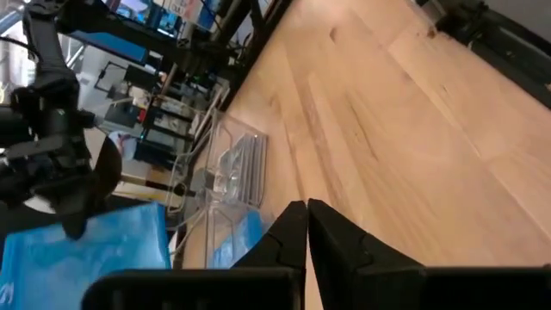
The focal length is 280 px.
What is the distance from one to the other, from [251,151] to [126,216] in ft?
0.72

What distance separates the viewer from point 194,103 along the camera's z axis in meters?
5.04

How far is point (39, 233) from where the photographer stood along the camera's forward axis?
1.144 feet

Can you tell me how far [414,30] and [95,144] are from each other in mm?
596

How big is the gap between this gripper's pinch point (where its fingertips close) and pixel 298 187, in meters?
0.26

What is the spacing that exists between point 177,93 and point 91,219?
494.1 cm

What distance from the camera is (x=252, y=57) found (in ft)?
2.31

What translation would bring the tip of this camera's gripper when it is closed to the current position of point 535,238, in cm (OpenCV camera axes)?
(13.5, 2.6, 4.7)

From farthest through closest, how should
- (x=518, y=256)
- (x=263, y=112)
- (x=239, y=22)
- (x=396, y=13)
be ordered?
(x=239, y=22), (x=263, y=112), (x=396, y=13), (x=518, y=256)

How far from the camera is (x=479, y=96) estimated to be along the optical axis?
0.21m

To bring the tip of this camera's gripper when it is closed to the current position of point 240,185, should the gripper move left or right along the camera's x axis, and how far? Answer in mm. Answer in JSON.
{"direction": "left", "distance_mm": 73}

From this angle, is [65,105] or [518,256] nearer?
[518,256]

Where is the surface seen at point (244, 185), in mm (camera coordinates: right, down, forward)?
(-56, 46, 467)

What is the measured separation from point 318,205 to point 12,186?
1.418 ft

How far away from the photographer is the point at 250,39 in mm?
716

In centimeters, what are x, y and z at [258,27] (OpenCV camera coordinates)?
(-4.5, -30.5, 65.4)

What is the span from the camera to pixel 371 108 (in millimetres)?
300

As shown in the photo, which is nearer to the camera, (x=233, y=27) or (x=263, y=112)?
(x=263, y=112)

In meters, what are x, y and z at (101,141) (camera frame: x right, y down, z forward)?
(-0.371, -0.034, 0.581)

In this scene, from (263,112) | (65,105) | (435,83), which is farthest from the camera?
(263,112)

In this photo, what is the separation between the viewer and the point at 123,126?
456.4cm

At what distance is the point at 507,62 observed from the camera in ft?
0.64

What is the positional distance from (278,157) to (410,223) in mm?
254

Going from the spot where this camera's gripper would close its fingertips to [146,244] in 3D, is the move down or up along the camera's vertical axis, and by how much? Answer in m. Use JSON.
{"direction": "down", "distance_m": 0.094}

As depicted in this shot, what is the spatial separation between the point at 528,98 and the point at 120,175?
683mm

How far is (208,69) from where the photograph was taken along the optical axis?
28.22 inches

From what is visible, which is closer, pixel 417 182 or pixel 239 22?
pixel 417 182
